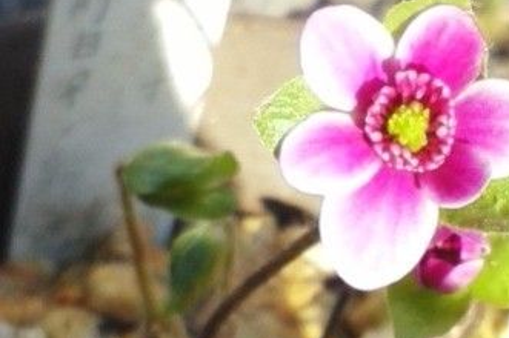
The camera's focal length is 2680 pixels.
- When you look at this photo, can you tell me which of the two, the hairy stem near 139,261 or the pink and white flower near 403,134, is positioned farther away from the camera that took it?
- the hairy stem
- How much is the width of the pink and white flower near 403,134?
- 2.3 centimeters
- What's the depth of the green leaf near 176,171 in this frame?
- 23.8 centimeters
